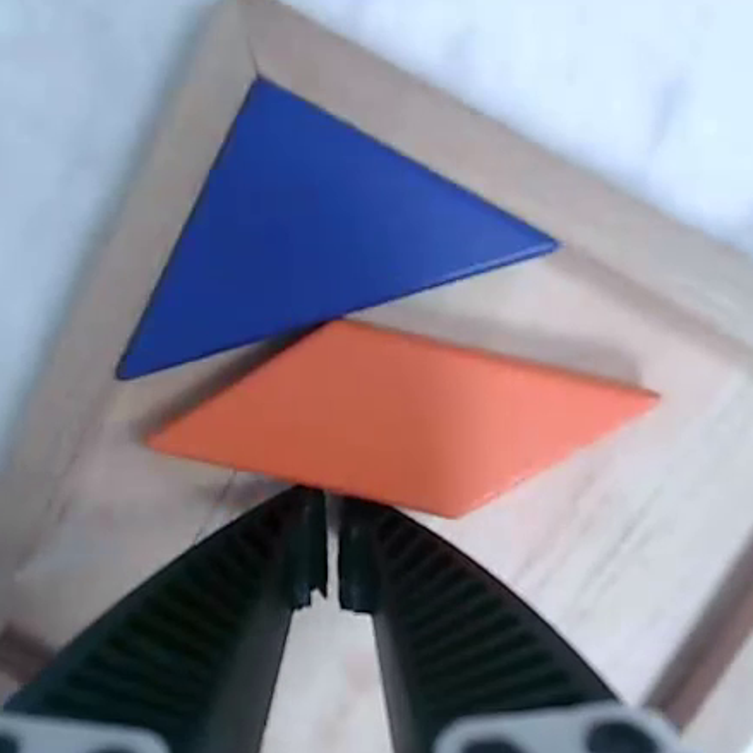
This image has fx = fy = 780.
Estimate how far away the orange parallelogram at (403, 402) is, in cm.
13.3
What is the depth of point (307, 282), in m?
0.12
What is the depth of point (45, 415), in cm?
13.4
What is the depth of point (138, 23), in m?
0.12
